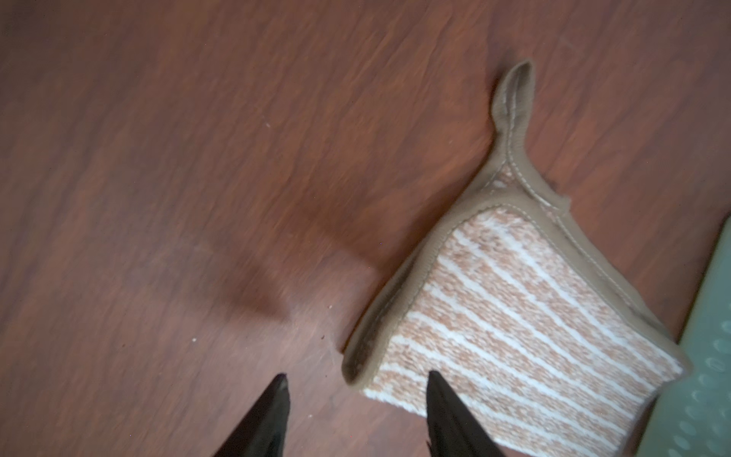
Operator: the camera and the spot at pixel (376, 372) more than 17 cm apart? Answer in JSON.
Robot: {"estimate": false}
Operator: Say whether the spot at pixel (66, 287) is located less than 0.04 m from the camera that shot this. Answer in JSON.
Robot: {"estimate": false}
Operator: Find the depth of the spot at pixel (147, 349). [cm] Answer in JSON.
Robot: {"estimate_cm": 10.3}
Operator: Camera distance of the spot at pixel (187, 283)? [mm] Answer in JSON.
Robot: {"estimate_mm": 100}
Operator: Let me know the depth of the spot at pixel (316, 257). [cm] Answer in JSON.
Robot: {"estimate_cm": 11.0}
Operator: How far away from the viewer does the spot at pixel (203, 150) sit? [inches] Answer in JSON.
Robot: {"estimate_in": 3.5}
